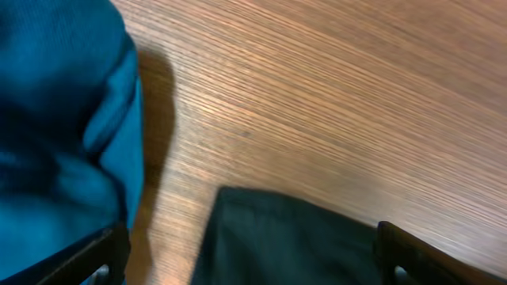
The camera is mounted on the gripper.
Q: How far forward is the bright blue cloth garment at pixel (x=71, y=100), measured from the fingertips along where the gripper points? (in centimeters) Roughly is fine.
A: 5 cm.
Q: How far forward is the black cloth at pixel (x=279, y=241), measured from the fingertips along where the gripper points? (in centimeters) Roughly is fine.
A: 5 cm.
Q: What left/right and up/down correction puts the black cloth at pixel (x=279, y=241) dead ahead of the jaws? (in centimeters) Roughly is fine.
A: Right by 2 cm and down by 6 cm.
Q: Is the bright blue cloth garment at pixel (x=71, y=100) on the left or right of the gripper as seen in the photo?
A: Left.
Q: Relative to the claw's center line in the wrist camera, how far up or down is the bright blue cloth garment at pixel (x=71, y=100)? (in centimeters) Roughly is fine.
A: Up by 4 cm.
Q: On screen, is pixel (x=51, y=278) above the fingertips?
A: No.
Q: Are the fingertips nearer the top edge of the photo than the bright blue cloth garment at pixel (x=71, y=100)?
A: No.
